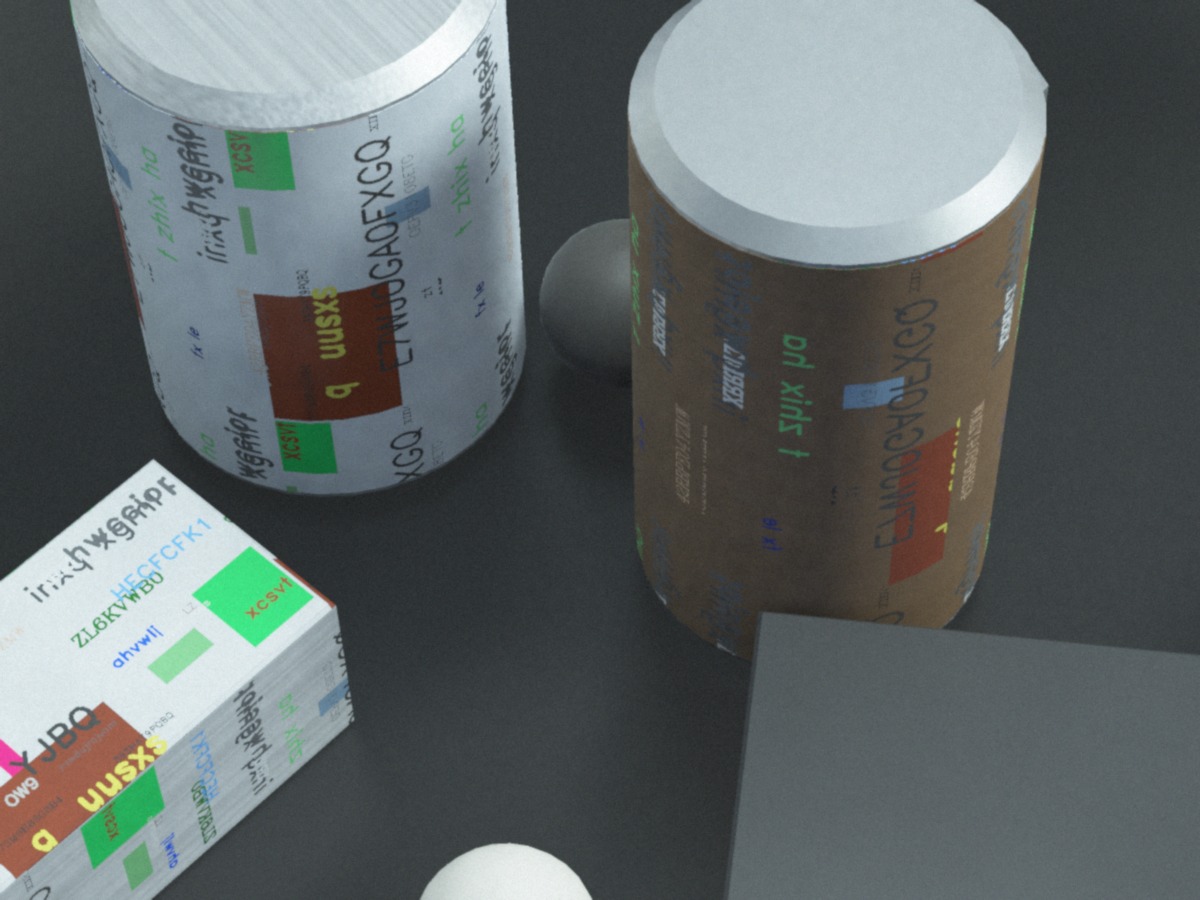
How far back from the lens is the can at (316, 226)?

51.1 centimeters.

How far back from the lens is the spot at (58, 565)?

52.1 centimeters.

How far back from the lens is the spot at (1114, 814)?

50.2 centimeters.

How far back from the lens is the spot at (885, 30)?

47.9 centimeters.

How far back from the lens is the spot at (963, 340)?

48.0 centimeters.

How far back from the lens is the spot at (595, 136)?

63.3 centimeters.

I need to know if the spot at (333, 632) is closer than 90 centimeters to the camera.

Yes.

